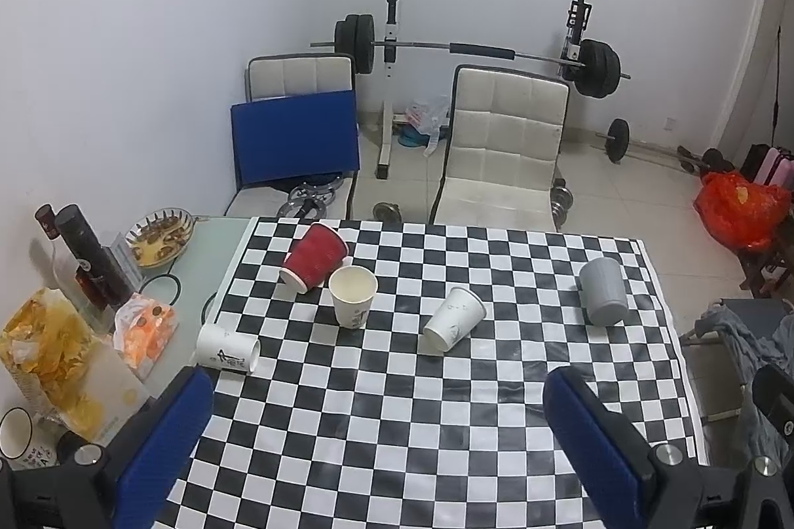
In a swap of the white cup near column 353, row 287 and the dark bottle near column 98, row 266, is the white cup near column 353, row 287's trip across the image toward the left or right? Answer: left
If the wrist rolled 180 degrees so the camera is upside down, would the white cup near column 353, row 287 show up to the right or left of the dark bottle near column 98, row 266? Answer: left
